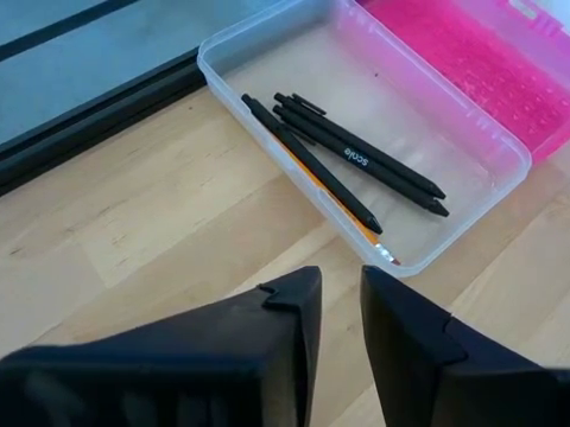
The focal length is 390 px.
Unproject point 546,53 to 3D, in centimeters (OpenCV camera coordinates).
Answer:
(23.1, -14.1, 33.3)

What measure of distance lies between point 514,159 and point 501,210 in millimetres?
37

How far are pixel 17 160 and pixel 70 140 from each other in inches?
1.35

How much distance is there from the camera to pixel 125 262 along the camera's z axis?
0.777ft

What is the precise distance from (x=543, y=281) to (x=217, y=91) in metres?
0.26

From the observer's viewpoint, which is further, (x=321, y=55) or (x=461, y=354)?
(x=321, y=55)

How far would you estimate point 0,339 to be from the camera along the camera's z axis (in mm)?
211

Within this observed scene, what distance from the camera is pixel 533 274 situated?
0.25 metres

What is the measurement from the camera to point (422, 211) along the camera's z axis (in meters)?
0.27

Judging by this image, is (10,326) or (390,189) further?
(390,189)

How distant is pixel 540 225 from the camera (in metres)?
0.27

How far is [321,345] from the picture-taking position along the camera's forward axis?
218 mm

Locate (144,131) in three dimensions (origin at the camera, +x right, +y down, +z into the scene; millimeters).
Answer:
(-103, -60, 282)

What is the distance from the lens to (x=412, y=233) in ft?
0.85

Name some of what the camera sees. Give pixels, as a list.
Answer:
- orange pencil (372,241)

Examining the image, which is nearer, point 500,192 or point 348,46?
point 500,192

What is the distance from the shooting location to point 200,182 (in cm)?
26.7

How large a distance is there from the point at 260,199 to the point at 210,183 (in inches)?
1.44
